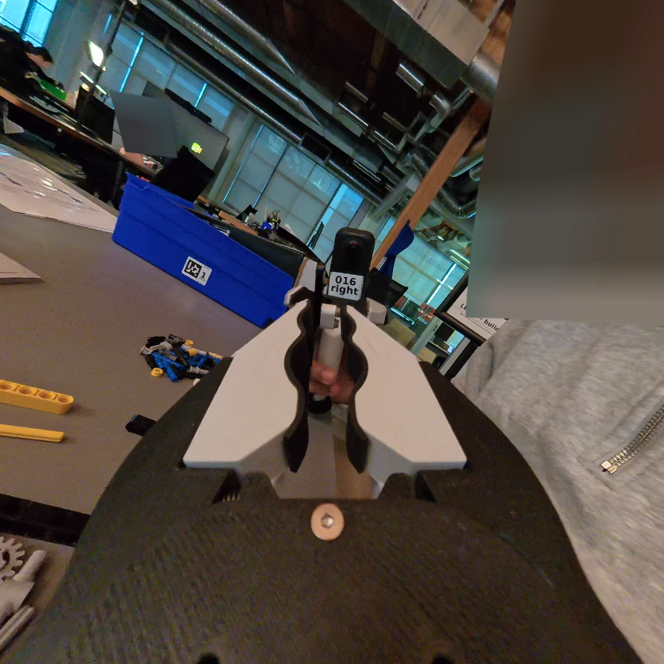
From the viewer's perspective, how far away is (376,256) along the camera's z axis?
285.2 centimetres

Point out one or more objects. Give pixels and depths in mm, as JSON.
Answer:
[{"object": "small white connector", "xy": [329, 318], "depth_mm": 152}, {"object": "grey sweater", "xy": [574, 431], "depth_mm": 209}]

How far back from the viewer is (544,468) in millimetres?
212

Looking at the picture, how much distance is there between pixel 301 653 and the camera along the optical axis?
0.04 metres

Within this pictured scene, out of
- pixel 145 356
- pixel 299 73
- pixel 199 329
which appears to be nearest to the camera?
pixel 145 356

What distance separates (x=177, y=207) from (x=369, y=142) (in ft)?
17.82

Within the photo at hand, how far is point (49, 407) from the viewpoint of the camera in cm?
15.0

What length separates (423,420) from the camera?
7.4 centimetres

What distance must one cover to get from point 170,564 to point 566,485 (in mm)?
249

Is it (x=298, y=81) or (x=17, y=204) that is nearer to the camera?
(x=17, y=204)

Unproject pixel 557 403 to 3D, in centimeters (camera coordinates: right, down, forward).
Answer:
(18.7, 5.9, 23.1)

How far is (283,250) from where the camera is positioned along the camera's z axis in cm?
48.3

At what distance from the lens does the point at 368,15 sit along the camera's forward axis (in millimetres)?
2129

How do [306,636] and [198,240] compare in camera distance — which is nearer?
[306,636]

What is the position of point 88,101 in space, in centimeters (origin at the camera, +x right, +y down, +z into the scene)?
(-167.8, -158.5, 191.5)

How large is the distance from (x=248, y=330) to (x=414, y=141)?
13.963ft

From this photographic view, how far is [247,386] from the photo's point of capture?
0.08 m

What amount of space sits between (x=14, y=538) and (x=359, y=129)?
528.8 cm
